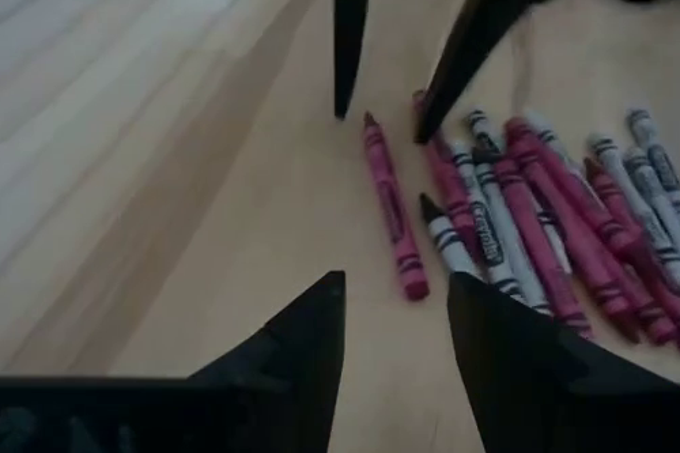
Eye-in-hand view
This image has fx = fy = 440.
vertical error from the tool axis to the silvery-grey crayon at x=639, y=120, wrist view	up: 2.6 centimetres
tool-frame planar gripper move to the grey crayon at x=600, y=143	right: 10.4 centimetres, up: 1.7 centimetres
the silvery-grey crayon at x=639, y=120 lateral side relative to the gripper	right
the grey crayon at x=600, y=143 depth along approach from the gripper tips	11.2 centimetres
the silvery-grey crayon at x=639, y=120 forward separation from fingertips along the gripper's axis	12.9 centimetres
